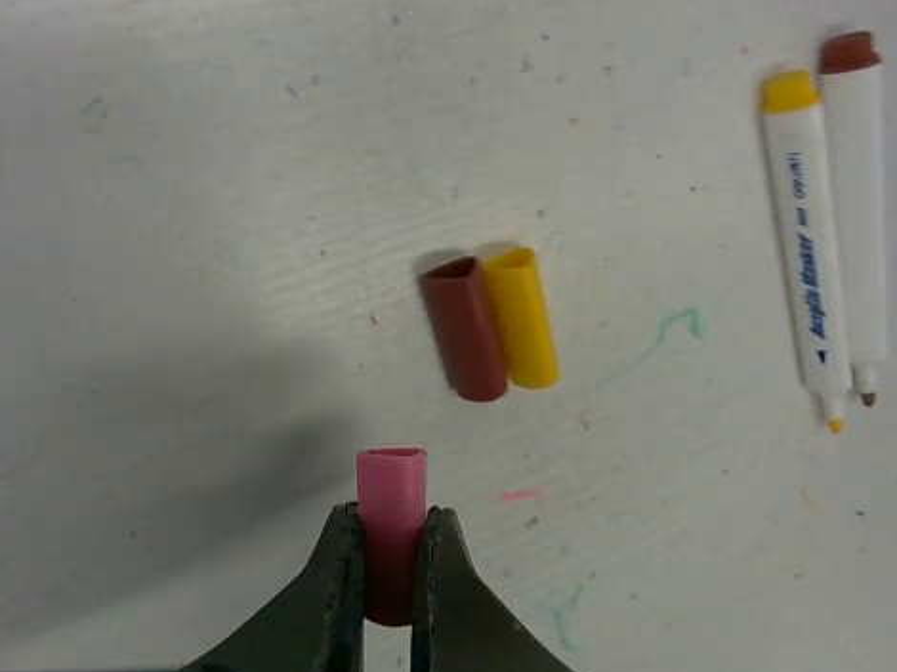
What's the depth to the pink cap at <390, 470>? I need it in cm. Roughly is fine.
13

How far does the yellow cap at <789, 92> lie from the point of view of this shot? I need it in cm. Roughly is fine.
17

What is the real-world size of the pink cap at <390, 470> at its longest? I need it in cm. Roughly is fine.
3

